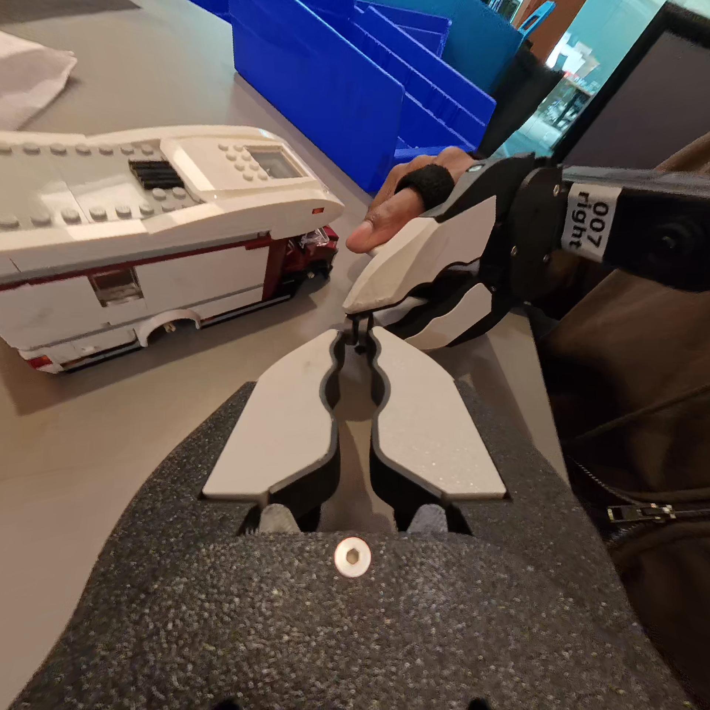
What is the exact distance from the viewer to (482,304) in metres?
0.178

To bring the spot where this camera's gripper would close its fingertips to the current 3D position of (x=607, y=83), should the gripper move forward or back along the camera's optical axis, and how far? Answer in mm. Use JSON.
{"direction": "forward", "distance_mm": 410}

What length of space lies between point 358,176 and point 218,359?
10.94 inches

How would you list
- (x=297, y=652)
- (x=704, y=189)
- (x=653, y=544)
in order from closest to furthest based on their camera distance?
(x=297, y=652) < (x=704, y=189) < (x=653, y=544)

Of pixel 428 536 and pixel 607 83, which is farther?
pixel 607 83

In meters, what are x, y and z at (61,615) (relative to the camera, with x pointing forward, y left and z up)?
(0.107, 0.105, -0.093)

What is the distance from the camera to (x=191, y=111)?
309 mm

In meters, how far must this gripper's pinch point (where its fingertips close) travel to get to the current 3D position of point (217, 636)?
0.115

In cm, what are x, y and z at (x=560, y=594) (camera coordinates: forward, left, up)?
(4.5, -3.1, -3.7)

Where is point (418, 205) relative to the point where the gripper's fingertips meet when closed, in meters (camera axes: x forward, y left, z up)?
(0.005, -0.032, 0.065)

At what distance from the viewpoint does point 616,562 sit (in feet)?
0.654

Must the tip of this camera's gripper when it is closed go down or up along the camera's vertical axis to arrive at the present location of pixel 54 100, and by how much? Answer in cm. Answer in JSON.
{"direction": "up", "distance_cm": 19.8}

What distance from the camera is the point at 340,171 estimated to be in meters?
0.355

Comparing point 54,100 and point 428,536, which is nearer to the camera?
point 428,536

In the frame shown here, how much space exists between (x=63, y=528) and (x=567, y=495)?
17.5 centimetres

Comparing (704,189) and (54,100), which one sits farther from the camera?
(54,100)

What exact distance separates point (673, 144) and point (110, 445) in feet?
2.924

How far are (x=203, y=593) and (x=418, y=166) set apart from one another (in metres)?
0.227

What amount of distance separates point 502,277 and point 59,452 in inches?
9.42

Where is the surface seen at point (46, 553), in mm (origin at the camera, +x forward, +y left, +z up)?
(113, 117, -75)

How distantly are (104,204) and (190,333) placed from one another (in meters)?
0.079

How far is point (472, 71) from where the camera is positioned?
0.697m

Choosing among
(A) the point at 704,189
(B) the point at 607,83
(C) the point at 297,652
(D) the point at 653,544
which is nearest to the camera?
(C) the point at 297,652

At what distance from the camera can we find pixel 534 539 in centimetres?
5.6

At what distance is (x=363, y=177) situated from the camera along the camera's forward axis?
339 mm

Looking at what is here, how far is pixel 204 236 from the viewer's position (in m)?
0.135

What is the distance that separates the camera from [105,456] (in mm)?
135
